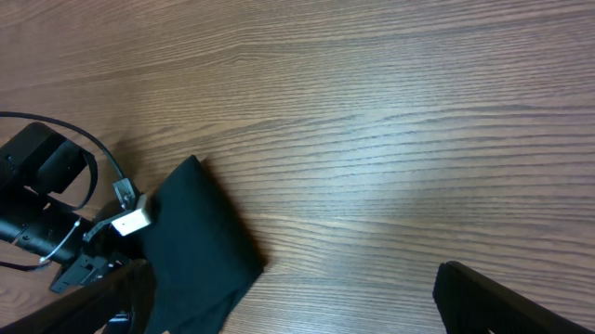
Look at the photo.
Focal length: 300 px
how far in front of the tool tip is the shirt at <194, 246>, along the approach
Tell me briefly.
Close to 228 millimeters.

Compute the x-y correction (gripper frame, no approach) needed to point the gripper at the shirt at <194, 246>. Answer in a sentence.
Move 127 millimeters left and 177 millimeters down.

